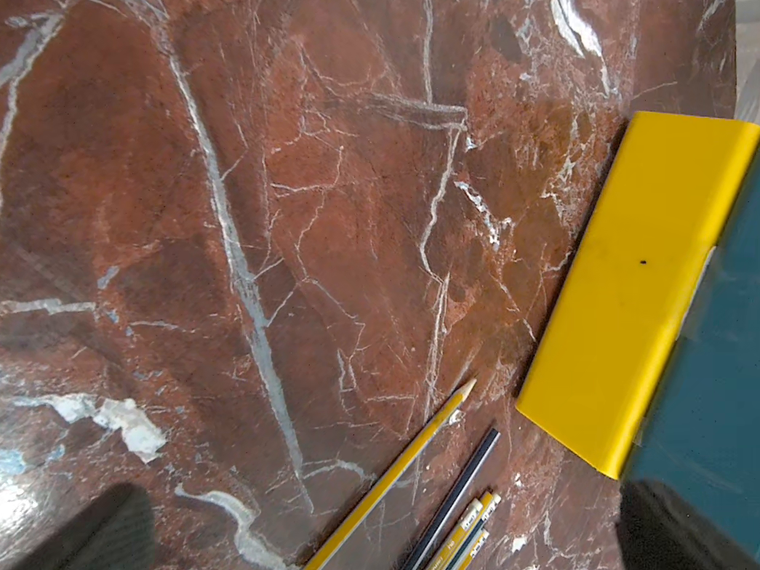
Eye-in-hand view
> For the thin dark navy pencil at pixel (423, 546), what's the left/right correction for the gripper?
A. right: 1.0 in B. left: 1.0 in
A.
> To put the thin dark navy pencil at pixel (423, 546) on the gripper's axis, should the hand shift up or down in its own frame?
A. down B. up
A.
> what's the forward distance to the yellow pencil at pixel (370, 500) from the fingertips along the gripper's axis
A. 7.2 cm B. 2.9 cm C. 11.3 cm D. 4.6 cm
C.
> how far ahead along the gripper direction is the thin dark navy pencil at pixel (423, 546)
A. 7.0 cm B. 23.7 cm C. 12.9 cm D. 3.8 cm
C.
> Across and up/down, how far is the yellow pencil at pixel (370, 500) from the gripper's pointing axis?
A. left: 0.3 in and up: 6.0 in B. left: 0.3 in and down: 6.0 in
B.
